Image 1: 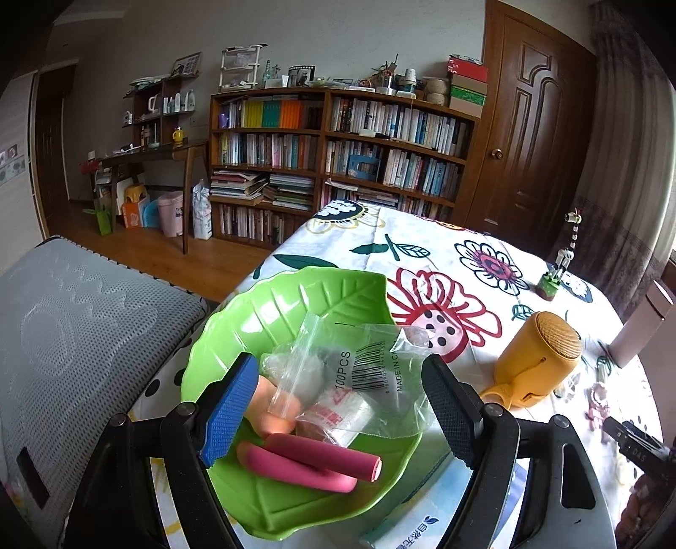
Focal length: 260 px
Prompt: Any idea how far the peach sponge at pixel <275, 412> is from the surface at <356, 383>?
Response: 2.3 inches

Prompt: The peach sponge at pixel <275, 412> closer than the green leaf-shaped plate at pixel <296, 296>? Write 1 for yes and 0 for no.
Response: 1

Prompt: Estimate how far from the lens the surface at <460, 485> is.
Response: 4.1 inches

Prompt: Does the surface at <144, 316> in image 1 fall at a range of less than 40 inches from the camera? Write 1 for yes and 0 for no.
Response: 1

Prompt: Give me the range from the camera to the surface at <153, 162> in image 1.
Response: 70.4 inches

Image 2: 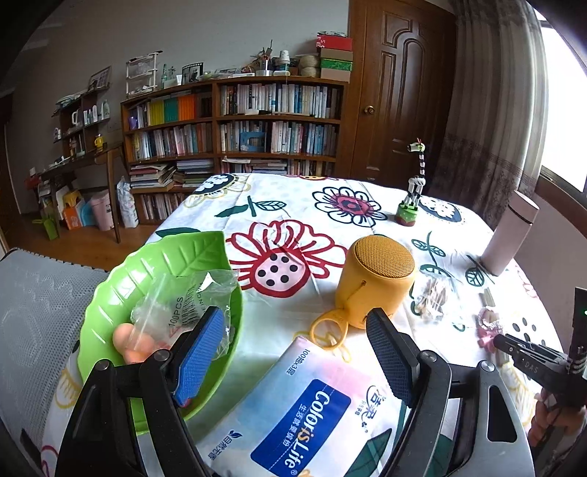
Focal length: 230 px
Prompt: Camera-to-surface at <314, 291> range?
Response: 10.3 inches

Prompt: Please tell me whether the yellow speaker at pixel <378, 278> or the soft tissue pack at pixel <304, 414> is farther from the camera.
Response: The yellow speaker

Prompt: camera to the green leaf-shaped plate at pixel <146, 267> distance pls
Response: 9.3 inches

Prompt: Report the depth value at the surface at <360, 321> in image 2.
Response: 8.2 inches

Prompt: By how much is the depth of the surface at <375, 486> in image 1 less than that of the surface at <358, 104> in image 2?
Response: 45.8 inches

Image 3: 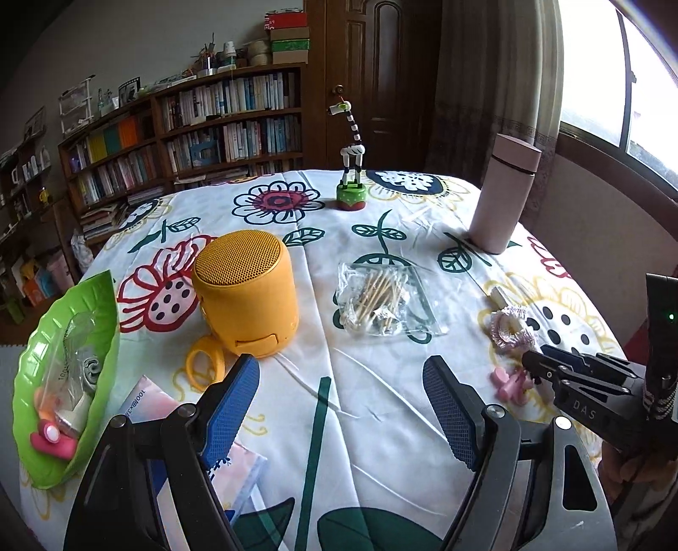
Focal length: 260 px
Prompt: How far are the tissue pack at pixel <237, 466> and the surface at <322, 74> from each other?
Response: 65.2 inches

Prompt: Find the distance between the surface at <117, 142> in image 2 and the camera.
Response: 51.2 inches

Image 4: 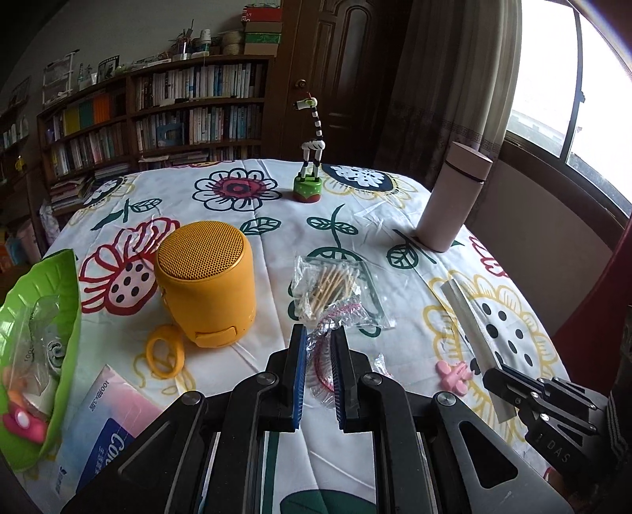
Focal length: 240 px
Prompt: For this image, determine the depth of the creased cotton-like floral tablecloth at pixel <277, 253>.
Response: 10.6 inches

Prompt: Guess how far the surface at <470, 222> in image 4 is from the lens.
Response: 44.1 inches

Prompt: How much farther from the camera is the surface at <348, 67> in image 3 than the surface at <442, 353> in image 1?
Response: 34.4 inches

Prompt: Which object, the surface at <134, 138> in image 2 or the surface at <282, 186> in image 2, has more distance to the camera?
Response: The surface at <134, 138> in image 2

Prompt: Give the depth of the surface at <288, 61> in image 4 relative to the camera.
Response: 41.9 inches

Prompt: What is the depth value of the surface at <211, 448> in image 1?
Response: 2.4 inches

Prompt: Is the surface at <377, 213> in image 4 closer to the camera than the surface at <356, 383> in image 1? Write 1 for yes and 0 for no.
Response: 0

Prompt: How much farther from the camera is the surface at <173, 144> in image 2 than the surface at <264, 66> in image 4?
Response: 14.9 inches

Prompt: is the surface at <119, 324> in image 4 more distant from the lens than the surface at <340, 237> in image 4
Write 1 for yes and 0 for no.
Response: 0

